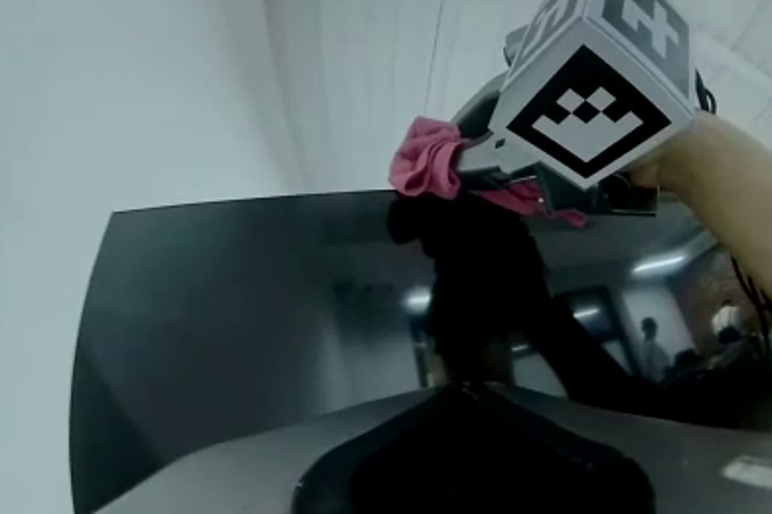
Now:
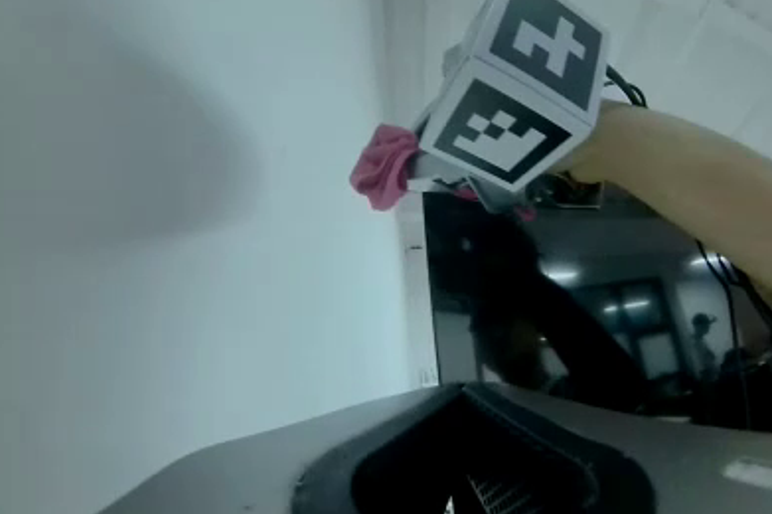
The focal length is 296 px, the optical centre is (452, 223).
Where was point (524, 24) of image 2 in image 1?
moved
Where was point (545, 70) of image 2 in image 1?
moved
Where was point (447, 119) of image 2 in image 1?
moved
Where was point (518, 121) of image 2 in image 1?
moved
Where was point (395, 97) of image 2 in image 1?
[290, 114]
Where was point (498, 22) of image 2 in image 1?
moved
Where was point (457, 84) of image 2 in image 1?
moved
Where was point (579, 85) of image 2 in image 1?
moved
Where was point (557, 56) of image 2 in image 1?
moved
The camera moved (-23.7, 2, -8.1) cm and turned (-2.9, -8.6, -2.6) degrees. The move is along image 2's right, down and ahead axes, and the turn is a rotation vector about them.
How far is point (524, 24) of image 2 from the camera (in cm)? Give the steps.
Match in image 1: it moved, so can't triangulate
Depth by eye: about 10.7 cm
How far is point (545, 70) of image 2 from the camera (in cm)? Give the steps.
Match in image 1: it moved, so can't triangulate
Depth by eye: about 10.9 cm
